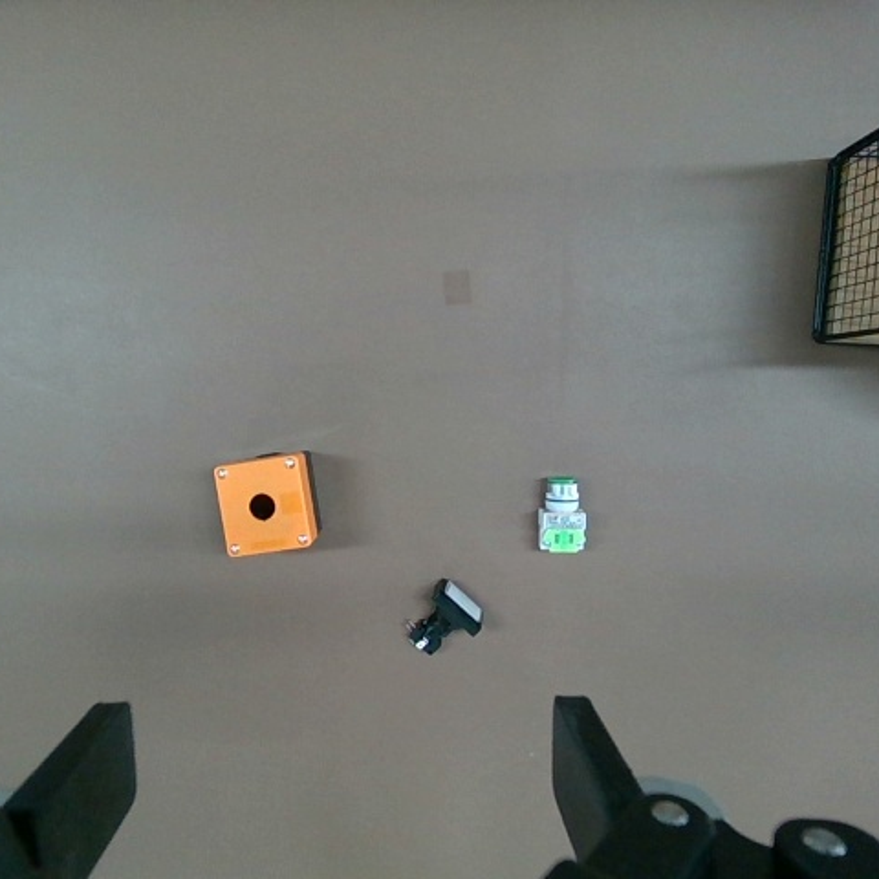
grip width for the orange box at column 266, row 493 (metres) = 0.08
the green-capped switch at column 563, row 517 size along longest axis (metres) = 0.06
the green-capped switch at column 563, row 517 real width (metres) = 0.04
